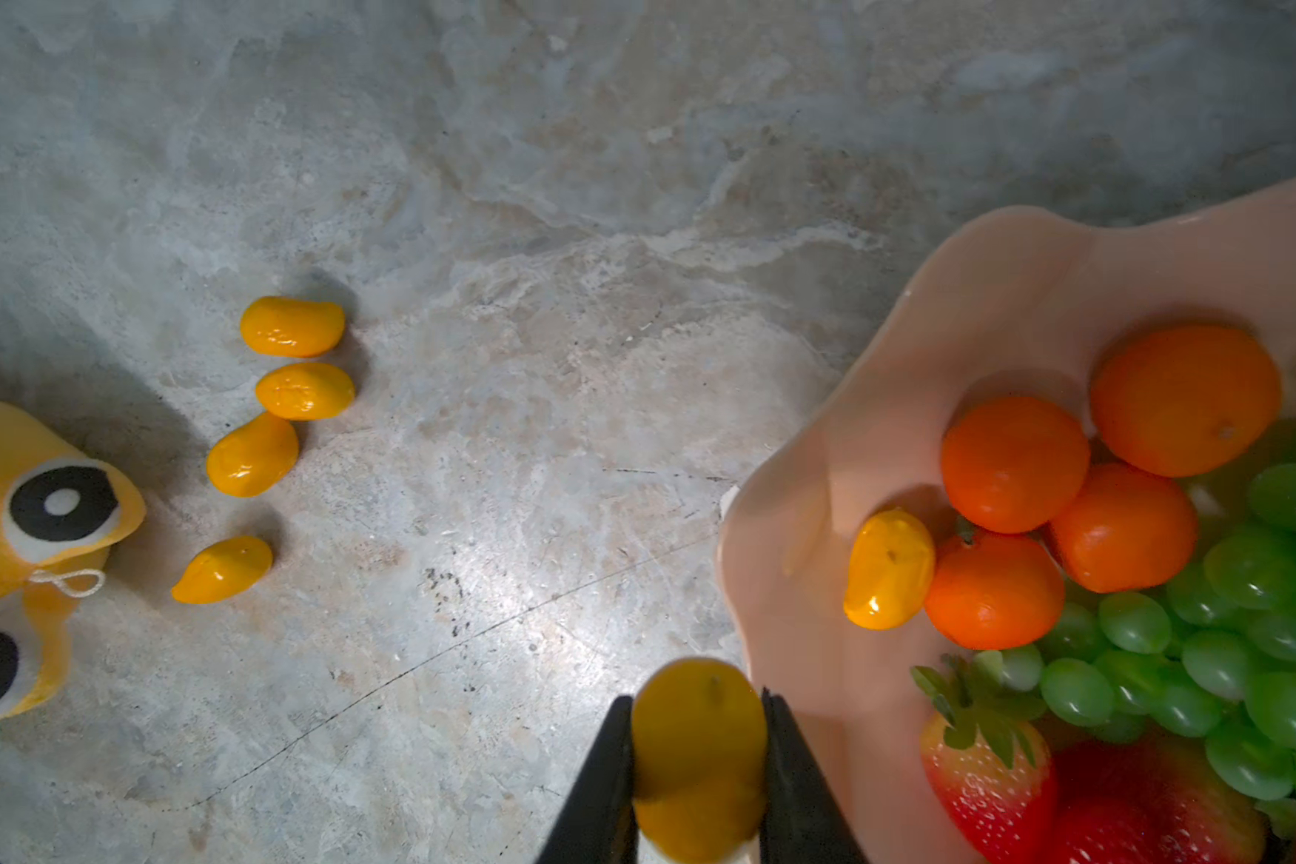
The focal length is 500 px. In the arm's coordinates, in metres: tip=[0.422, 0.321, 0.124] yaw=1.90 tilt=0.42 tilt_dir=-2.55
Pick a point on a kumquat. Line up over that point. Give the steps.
Kumquat: at (696, 762)
Where the gripper would land: (690, 723)
Offset right in the picture ~ 0.003 m
Offset up in the picture ~ 0.005 m (as if seen from straight overhead; perspective puts the point's pixel below the landing spot)
Picture right, in the arm's axes = (cos(yaw), sin(yaw)) = (cos(1.90), sin(1.90)) = (-0.323, 0.946)
Picture up, in the arm's axes = (-sin(yaw), cos(yaw)) = (-0.946, -0.323)
Move = offset right * picture right + offset up * picture up = 0.003 * (-0.323, 0.946) + 0.005 * (-0.946, -0.323) = (-0.006, 0.001) m
Goal = tip + move = (0.422, 0.321) + (-0.006, 0.001) = (0.416, 0.322) m
Distance to move = sqrt((-0.006)**2 + 0.001**2) = 0.006 m
Lined up to begin with (within 0.02 m)? 0.006 < 0.02, so yes
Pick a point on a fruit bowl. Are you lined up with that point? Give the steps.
Fruit bowl: at (996, 260)
Where the gripper would land: (690, 723)
Offset right in the picture ~ 0.076 m
Offset up in the picture ~ 0.091 m
Picture right, in the arm's axes = (cos(yaw), sin(yaw)) = (cos(1.90), sin(1.90)) = (-0.323, 0.946)
Picture up, in the arm's axes = (-sin(yaw), cos(yaw)) = (-0.946, -0.323)
Move = offset right * picture right + offset up * picture up = 0.076 * (-0.323, 0.946) + 0.091 * (-0.946, -0.323) = (-0.111, 0.043) m
Goal = tip + move = (0.422, 0.321) + (-0.111, 0.043) = (0.311, 0.364) m
Distance to move = sqrt((-0.111)**2 + 0.043**2) = 0.119 m
Lined up (within 0.02 m)? 0.119 >= 0.02, so no
